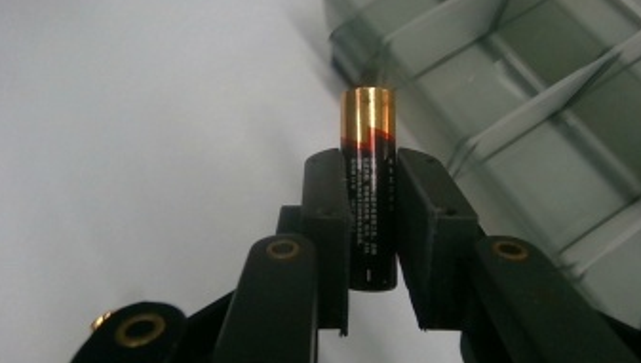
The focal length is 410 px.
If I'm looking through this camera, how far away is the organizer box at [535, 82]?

~18.1 cm

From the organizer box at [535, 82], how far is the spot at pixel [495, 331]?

~15.3 cm

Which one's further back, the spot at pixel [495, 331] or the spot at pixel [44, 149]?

the spot at pixel [44, 149]

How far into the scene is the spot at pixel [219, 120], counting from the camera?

~19.1 cm

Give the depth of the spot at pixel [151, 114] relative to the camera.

~19.5 cm

